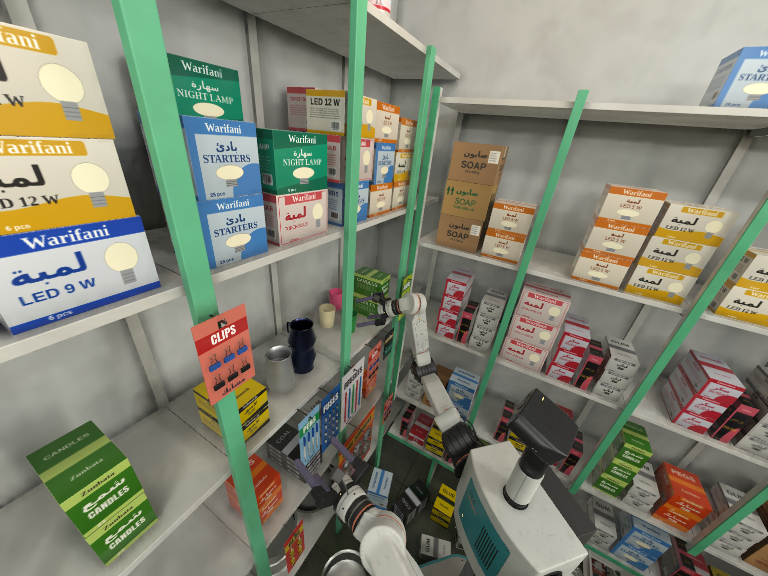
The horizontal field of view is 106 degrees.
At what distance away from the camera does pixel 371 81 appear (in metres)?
1.427

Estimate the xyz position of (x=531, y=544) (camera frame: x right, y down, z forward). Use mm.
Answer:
(365, 634, 718)

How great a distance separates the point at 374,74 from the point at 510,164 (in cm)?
80.5

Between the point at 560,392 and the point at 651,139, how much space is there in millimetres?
1351

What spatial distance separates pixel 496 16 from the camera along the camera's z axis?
1263 mm

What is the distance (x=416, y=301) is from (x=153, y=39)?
0.930 meters

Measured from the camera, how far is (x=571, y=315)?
4.594 feet

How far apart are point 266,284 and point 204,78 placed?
2.409ft

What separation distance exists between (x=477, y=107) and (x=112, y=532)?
1.673 meters

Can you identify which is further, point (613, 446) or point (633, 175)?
point (613, 446)

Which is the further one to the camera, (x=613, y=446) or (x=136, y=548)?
(x=613, y=446)

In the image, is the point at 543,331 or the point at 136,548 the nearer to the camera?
the point at 136,548

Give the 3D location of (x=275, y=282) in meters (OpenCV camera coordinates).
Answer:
(-0.465, -0.024, 1.245)

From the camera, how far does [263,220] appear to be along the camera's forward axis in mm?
683

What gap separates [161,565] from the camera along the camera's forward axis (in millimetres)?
1040

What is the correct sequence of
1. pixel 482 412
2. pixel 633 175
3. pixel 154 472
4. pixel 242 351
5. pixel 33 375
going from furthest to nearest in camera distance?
1. pixel 482 412
2. pixel 633 175
3. pixel 154 472
4. pixel 33 375
5. pixel 242 351

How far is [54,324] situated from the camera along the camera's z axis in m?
0.413

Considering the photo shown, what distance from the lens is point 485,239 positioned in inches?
50.99

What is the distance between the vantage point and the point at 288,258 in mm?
1291

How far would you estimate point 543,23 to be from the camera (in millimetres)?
1200

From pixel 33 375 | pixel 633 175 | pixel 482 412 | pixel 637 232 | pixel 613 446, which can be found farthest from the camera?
pixel 482 412

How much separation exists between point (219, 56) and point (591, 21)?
4.483 ft

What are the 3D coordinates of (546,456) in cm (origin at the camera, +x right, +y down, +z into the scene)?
(35.8, 37.2, 64.0)
